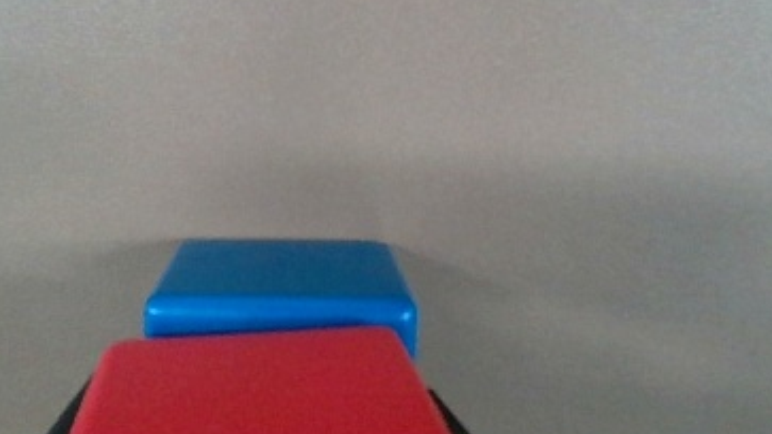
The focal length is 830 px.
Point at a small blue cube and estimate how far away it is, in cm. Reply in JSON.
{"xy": [222, 286], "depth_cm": 15.8}
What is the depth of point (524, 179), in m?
0.20
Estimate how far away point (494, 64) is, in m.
0.20
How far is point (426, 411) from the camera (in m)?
0.12
